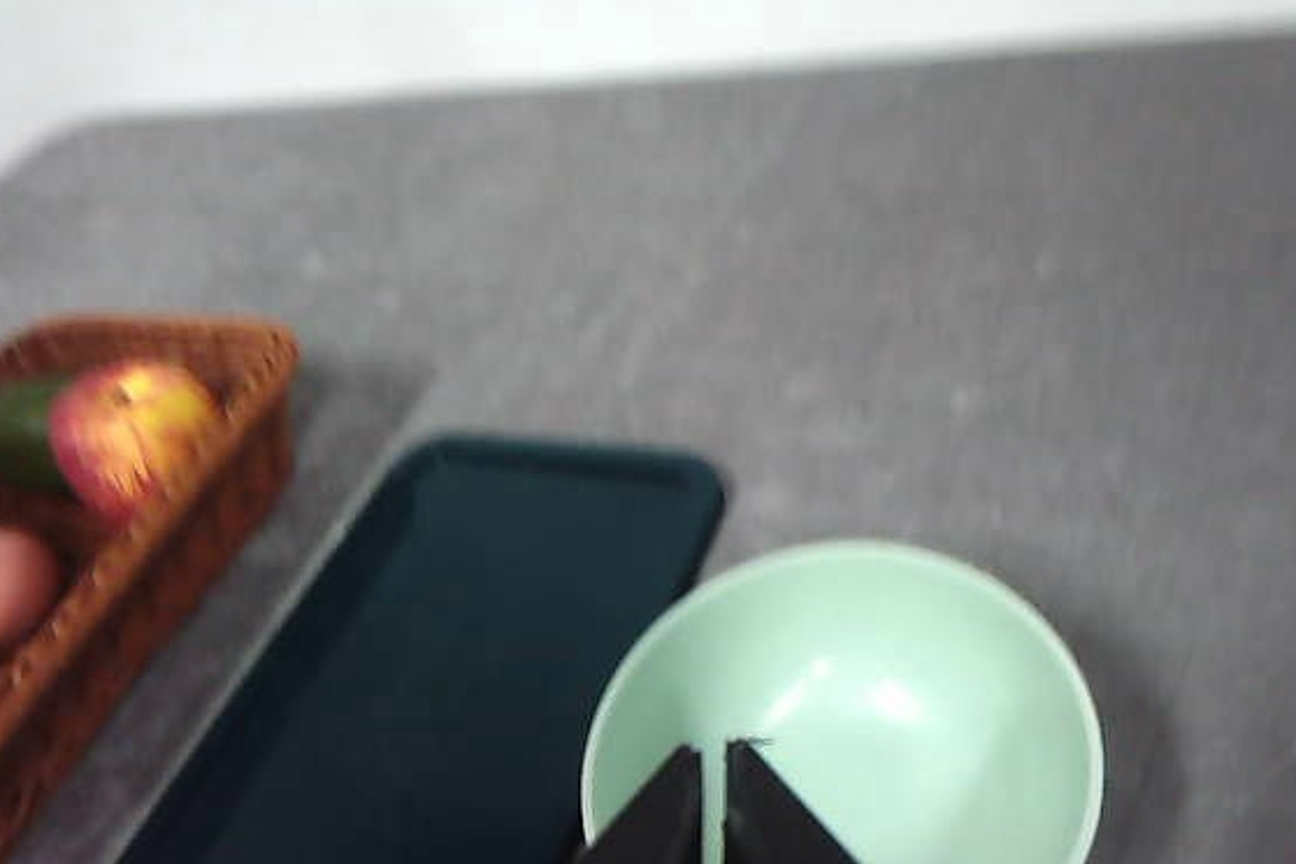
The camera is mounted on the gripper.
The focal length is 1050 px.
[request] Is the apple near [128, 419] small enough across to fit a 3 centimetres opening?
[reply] nope
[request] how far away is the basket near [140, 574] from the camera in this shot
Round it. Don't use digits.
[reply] forty-two centimetres
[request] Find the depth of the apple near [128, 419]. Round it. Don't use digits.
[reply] forty-four centimetres
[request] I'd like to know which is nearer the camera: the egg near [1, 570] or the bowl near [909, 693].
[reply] the bowl
